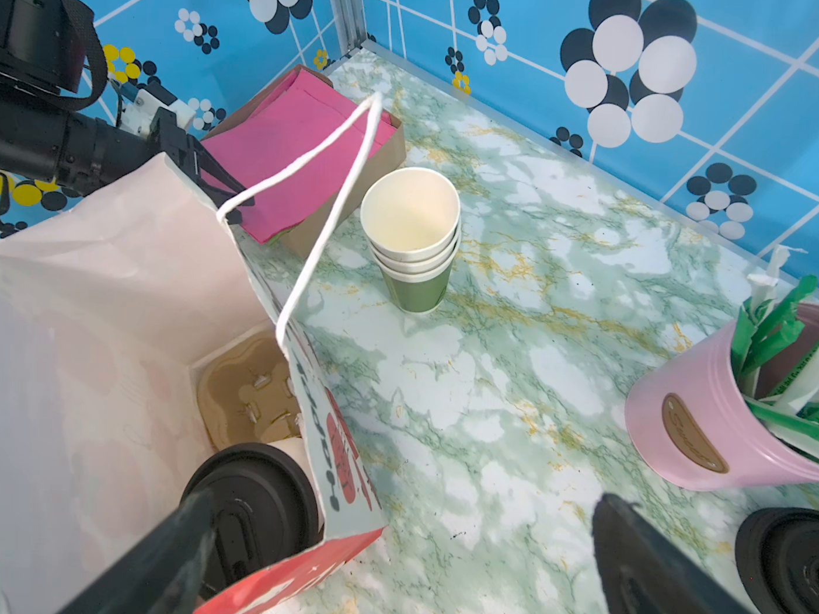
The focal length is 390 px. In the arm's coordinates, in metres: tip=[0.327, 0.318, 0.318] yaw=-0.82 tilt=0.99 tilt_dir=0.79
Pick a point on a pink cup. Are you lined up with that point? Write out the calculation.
Pink cup: pixel (698, 437)
Spot straight below the gripper: (409, 531)
Offset right in the image ≈ 0.211 m
Offset up in the image ≈ 0.058 m
Image right, in the arm's axes = (cos(yaw), sin(yaw)) = (cos(-0.82), sin(-0.82)) = (0.682, -0.731)
Image up, in the arm's axes = (-sin(yaw), cos(yaw)) = (0.731, 0.682)
Move = offset right · image right + offset up · image up = 0.211 · (0.682, -0.731) + 0.058 · (0.731, 0.682) = (0.186, -0.115) m
New position = tip + move = (0.327, 0.318) + (0.186, -0.115) = (0.513, 0.203) m
Distance to move = √(0.186² + (-0.115)²) = 0.219 m
Lined up (within 0.02 m)? 0.219 ≥ 0.02, so no
